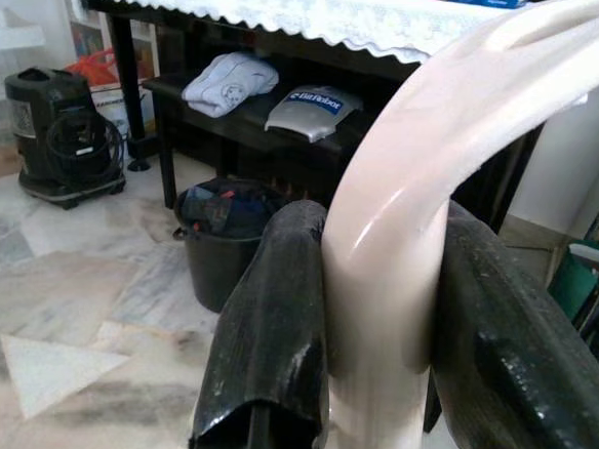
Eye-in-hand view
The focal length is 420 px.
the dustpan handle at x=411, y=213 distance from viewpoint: 5.8 centimeters
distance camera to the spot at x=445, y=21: 78.6 centimeters
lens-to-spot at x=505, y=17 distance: 6.8 centimeters
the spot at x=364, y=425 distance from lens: 8.5 centimeters
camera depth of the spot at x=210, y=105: 104.5 centimeters
